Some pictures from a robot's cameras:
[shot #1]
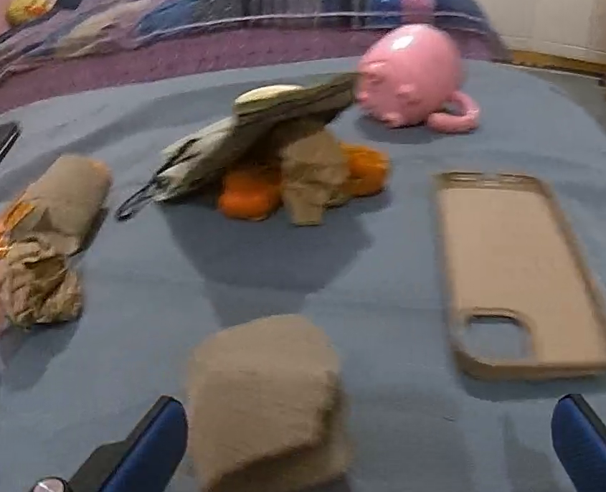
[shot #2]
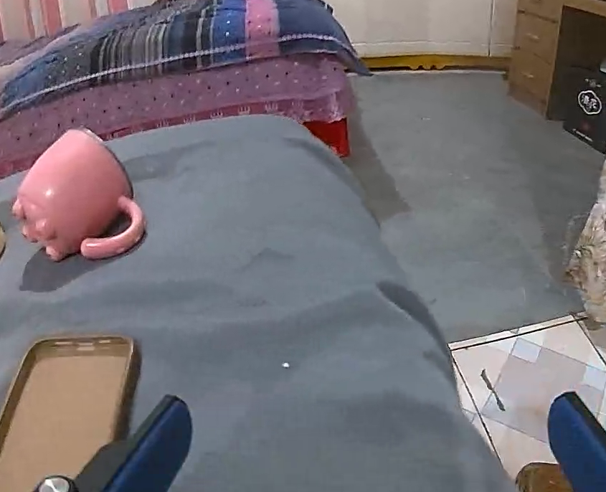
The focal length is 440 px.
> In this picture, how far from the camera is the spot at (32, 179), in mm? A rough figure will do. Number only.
264
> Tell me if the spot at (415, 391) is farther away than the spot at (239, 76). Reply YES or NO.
NO
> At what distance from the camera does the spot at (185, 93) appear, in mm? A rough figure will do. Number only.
1079
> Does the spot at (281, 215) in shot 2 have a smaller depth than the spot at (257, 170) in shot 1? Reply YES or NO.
NO
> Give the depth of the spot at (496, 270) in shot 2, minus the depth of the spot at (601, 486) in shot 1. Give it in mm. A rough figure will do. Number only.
903
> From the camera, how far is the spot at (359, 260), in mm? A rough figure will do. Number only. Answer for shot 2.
250
